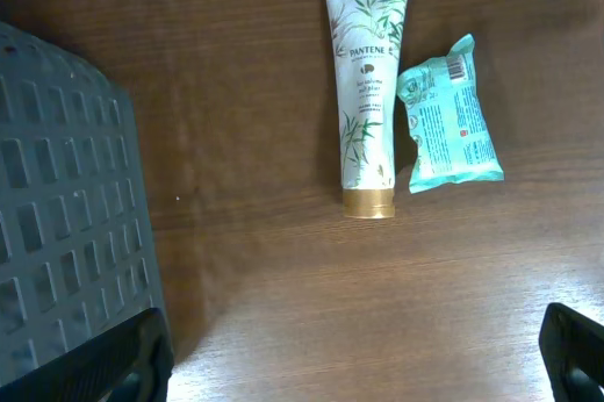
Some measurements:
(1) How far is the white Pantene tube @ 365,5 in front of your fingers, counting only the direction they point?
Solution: 11.6 inches
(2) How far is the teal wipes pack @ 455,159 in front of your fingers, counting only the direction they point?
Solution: 9.5 inches
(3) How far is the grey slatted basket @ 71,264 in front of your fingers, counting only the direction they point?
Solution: 5.0 inches
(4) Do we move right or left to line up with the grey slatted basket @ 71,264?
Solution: left
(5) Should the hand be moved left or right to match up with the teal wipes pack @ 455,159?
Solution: right
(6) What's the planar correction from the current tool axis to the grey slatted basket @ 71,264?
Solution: left by 7.3 inches and down by 3.0 inches
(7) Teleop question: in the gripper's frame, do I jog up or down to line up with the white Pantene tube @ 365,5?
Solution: up
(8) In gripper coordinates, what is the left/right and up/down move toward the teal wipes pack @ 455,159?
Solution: right by 3.4 inches and down by 1.9 inches
